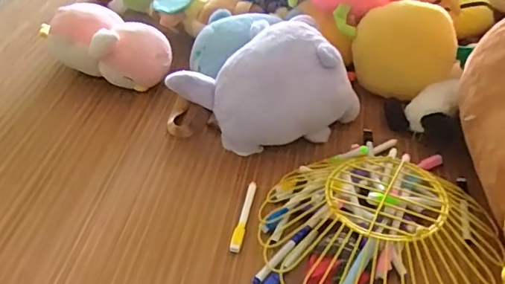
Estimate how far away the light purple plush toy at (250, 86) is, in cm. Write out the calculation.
Edges: (219, 127), (340, 54)
Physical span across the view ≈ 20.9 cm
Apparent span = √((340 - 219)² + (127 - 54)²) = 141 px
Focal length ≈ 510 px
Distance = focal length × physical span / apparent span = 510 × 20.9 / 141 = 75.6 cm
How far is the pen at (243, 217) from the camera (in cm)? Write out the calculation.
Edges: (252, 181), (233, 253)
Physical span across the view ≈ 9.4 cm
Apparent span = √((252 - 233)² + (253 - 181)²) = 74 px
Distance = focal length × physical span / apparent span = 510 × 9.4 / 74 = 64.8 cm
